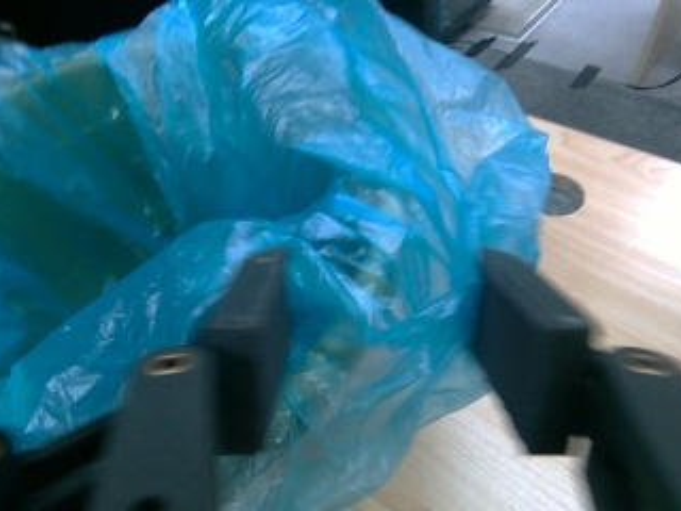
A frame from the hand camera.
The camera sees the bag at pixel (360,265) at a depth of 9.3 cm.
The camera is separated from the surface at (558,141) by 42.3 cm.
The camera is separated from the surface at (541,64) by 160.8 cm.
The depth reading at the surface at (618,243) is 34.6 cm.
